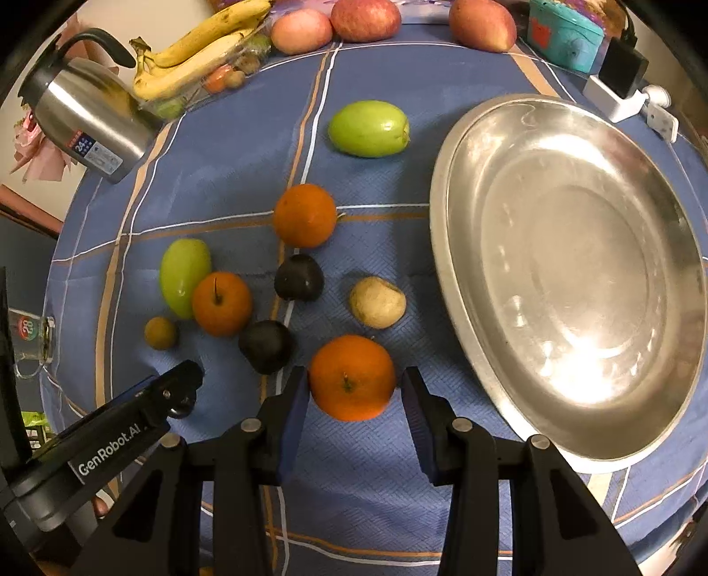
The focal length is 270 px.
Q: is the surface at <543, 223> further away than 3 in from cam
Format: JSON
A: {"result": true}
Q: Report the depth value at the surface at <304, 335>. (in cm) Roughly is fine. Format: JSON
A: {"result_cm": 14}
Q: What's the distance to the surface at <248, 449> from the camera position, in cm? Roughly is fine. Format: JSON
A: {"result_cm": 6}
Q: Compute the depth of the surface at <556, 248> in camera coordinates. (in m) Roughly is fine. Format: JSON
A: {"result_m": 0.12}
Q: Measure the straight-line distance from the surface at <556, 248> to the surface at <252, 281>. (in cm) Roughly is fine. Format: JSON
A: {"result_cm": 18}
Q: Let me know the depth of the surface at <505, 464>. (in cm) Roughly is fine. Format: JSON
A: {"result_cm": 6}
